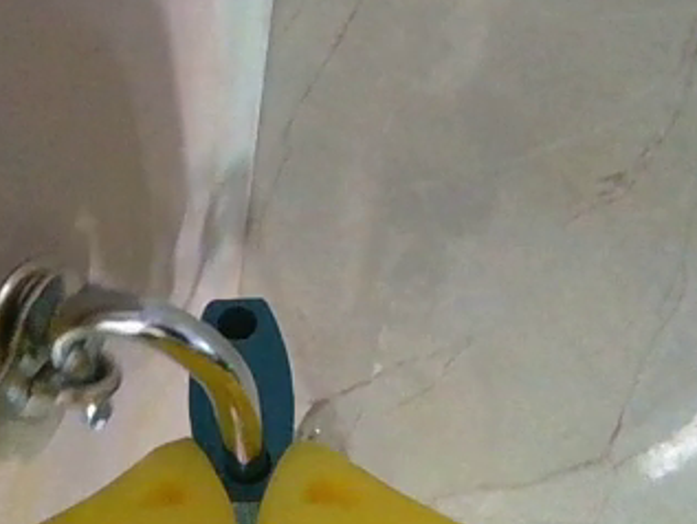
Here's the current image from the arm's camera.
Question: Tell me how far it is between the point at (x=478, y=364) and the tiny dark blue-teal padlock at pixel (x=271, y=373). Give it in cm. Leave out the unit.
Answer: 4.2

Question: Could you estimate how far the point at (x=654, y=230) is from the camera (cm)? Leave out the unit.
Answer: 11.3

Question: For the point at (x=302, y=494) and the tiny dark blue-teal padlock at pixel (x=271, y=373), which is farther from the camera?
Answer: tiny dark blue-teal padlock at pixel (x=271, y=373)

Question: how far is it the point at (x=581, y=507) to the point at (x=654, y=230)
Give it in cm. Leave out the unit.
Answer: 4.9

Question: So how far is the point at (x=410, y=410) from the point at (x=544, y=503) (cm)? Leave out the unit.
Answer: 2.4

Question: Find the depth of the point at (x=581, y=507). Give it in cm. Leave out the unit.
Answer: 14.0

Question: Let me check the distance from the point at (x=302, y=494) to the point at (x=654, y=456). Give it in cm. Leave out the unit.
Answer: 6.6

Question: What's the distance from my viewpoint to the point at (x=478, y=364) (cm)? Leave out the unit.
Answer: 13.4

